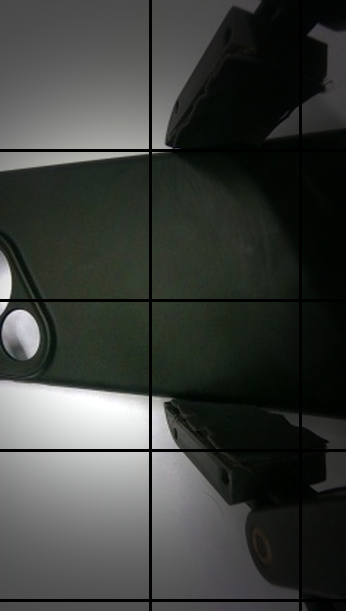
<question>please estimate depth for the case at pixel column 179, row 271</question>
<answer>about 89 millimeters</answer>
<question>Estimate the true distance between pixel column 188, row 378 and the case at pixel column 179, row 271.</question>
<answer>about 32 millimeters</answer>
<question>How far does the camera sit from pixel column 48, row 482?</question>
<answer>about 130 millimeters</answer>
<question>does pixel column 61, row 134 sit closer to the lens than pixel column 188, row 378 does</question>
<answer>no</answer>
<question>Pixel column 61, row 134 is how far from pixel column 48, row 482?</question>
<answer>about 144 millimeters</answer>
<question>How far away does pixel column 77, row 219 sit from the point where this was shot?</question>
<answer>about 100 millimeters</answer>
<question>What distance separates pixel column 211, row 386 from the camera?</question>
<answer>about 94 millimeters</answer>
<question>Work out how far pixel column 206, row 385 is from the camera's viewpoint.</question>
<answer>about 94 millimeters</answer>
